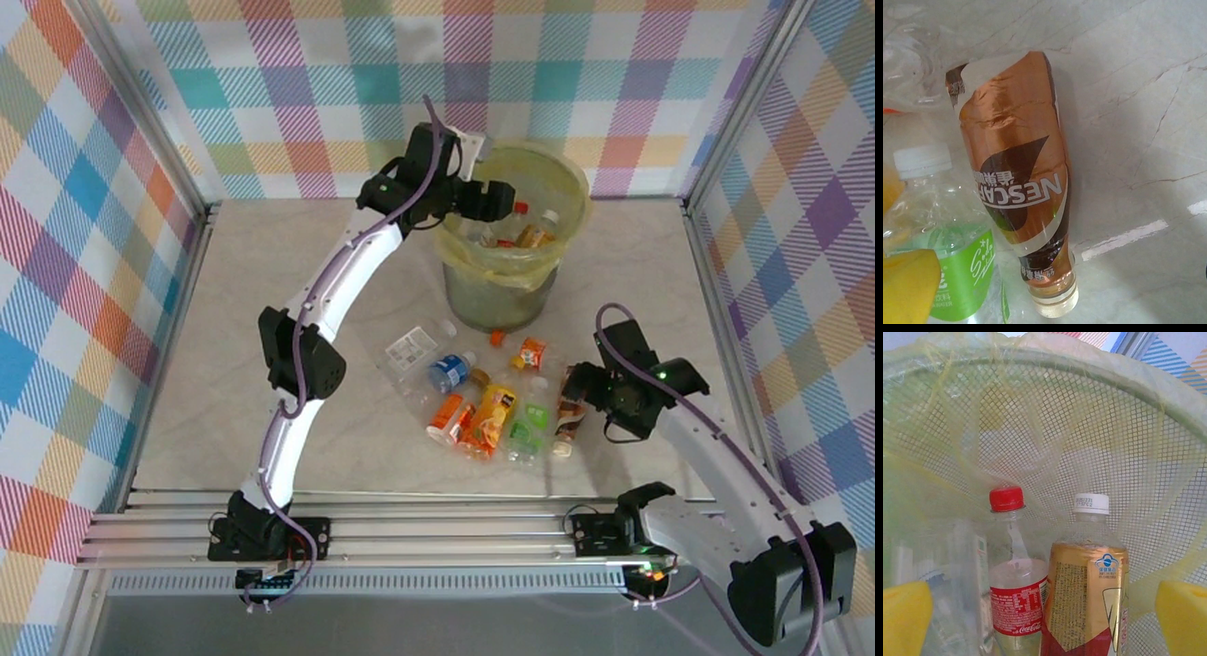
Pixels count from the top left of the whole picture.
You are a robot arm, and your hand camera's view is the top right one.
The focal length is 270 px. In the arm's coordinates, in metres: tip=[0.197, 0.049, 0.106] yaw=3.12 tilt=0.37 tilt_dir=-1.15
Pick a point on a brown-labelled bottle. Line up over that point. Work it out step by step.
Brown-labelled bottle: at (1017, 180)
Going straight down, the gripper lands at: (1096, 193)
Offset right in the picture: about -0.034 m
Offset up in the picture: about 0.020 m
Picture right, in the arm's axes = (cos(yaw), sin(yaw)) = (cos(3.12), sin(3.12)) = (-1.000, 0.022)
Picture up, in the arm's axes = (-sin(yaw), cos(yaw)) = (-0.022, -1.000)
Move = offset right * picture right + offset up * picture up = -0.034 * (-1.000, 0.022) + 0.020 * (-0.022, -1.000) = (0.034, -0.021) m
Goal = tip + move = (0.197, 0.049) + (0.034, -0.021) = (0.231, 0.028) m
Length of the move = sqrt(0.034^2 + (-0.021)^2) = 0.040 m
Lined up already (within 0.02 m)? 0.040 >= 0.02, so no
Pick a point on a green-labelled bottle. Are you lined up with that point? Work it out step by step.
Green-labelled bottle: at (941, 235)
Going straight down, the gripper lands at: (1096, 193)
Offset right in the picture: about -0.092 m
Offset up in the picture: about -0.019 m
Picture right, in the arm's axes = (cos(yaw), sin(yaw)) = (cos(3.12), sin(3.12)) = (-1.000, 0.022)
Picture up, in the arm's axes = (-sin(yaw), cos(yaw)) = (-0.022, -1.000)
Move = offset right * picture right + offset up * picture up = -0.092 * (-1.000, 0.022) + (-0.019) * (-0.022, -1.000) = (0.092, 0.017) m
Goal = tip + move = (0.197, 0.049) + (0.092, 0.017) = (0.289, 0.066) m
Length of the move = sqrt(0.092^2 + 0.017^2) = 0.094 m
Lined up (within 0.02 m)? 0.094 >= 0.02, so no
